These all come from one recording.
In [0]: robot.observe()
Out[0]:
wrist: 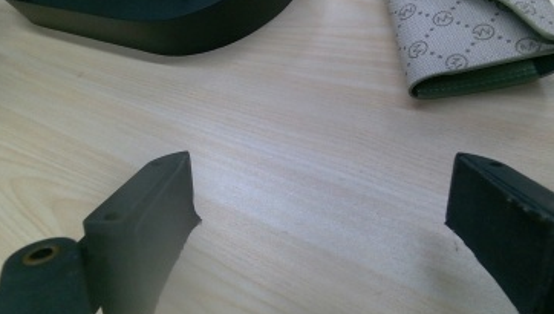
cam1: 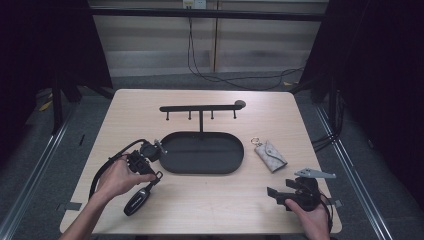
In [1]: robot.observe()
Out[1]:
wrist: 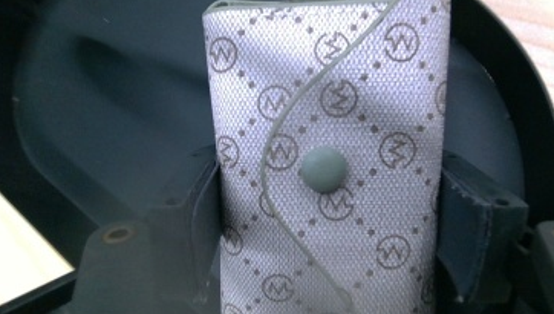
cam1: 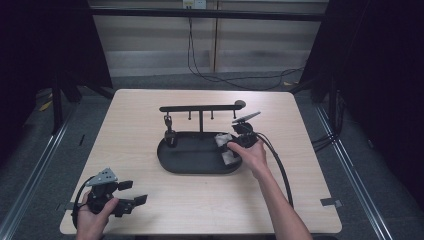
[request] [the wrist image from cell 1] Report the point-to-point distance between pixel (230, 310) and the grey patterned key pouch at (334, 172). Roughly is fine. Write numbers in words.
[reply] forty-nine millimetres
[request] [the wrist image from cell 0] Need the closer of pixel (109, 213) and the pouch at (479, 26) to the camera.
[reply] pixel (109, 213)
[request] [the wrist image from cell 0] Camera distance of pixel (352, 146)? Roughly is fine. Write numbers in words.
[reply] one hundred fifty-one millimetres
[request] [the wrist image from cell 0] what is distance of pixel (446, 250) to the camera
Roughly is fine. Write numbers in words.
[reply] one hundred twenty-one millimetres
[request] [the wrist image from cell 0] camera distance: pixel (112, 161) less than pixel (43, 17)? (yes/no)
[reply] yes
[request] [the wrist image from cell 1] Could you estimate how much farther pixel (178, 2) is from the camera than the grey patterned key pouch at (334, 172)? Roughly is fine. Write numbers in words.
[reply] ninety-one millimetres
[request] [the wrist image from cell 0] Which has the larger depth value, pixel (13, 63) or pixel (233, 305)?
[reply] pixel (13, 63)
